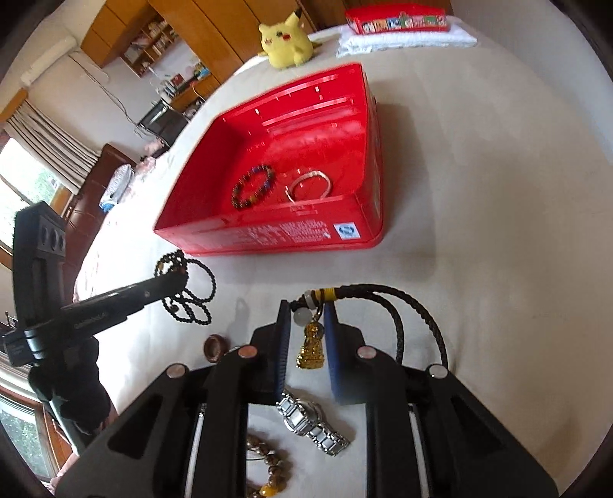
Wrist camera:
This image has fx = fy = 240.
Which one's further back, the spot at column 200, row 163 or the spot at column 394, row 341? Answer in a sentence.
Between the spot at column 200, row 163 and the spot at column 394, row 341, the object deeper in the scene is the spot at column 200, row 163.
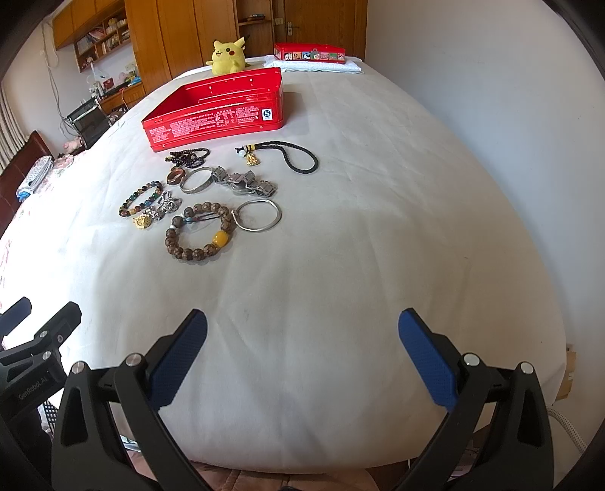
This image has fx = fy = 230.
Which one's further back, the spot at column 199, row 369 or the spot at column 492, row 192? Answer in a sentence.
Between the spot at column 199, row 369 and the spot at column 492, row 192, the object deeper in the scene is the spot at column 492, row 192.
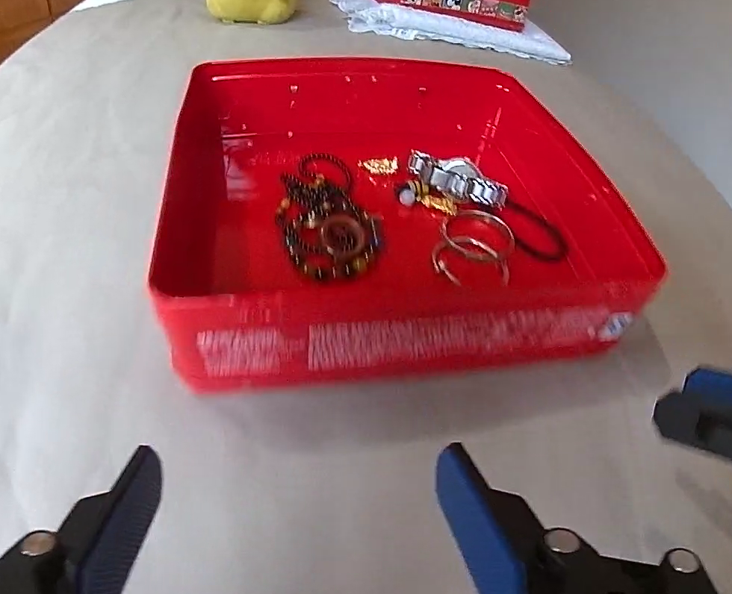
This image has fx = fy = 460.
Which one's further back, the spot at column 59, row 504 or the spot at column 630, row 354? Answer in a sentence.
Between the spot at column 59, row 504 and the spot at column 630, row 354, the object deeper in the scene is the spot at column 630, row 354.
